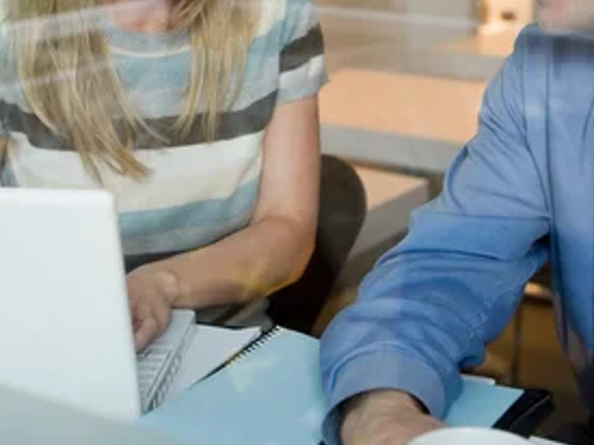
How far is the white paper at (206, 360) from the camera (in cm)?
101.9
